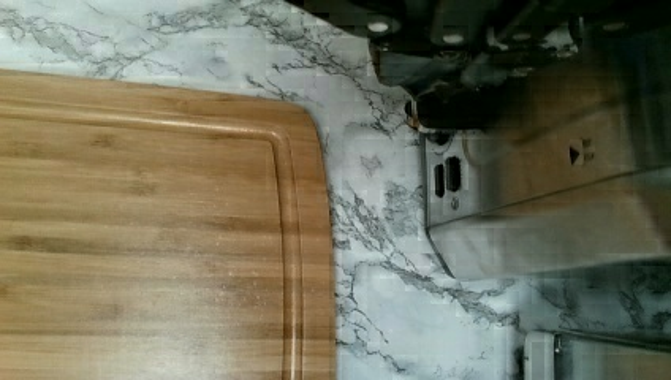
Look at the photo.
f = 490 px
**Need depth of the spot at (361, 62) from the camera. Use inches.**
roughly 11.6 in

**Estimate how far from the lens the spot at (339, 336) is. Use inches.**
roughly 10.4 in

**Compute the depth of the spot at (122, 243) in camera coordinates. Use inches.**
roughly 9.2 in

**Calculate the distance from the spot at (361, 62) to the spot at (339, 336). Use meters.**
roughly 0.159 m

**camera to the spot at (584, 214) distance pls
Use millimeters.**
roughly 149 mm

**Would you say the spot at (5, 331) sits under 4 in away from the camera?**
no

